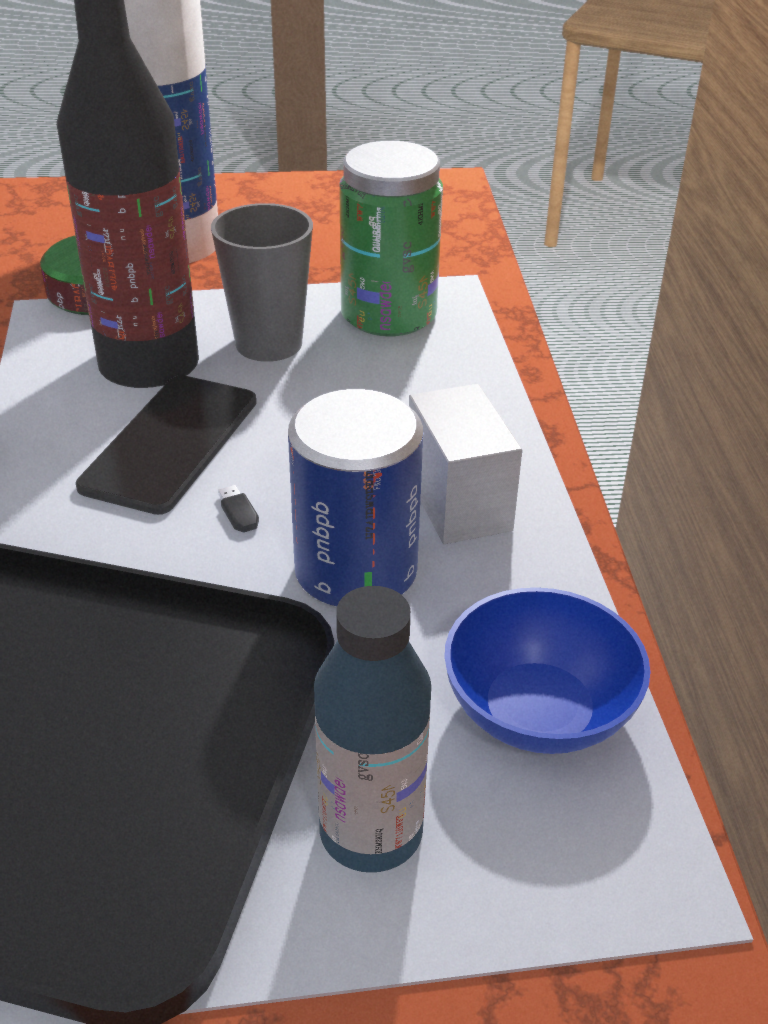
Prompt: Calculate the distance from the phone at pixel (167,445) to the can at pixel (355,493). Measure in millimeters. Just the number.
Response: 216

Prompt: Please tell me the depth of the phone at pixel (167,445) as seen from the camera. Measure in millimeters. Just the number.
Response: 778

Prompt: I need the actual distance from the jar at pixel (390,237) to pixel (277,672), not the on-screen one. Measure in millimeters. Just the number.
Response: 368

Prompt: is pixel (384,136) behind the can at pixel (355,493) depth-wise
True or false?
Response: true

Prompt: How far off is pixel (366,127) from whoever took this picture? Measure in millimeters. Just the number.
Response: 3011

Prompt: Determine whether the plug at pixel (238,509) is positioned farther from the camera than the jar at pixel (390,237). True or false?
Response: false

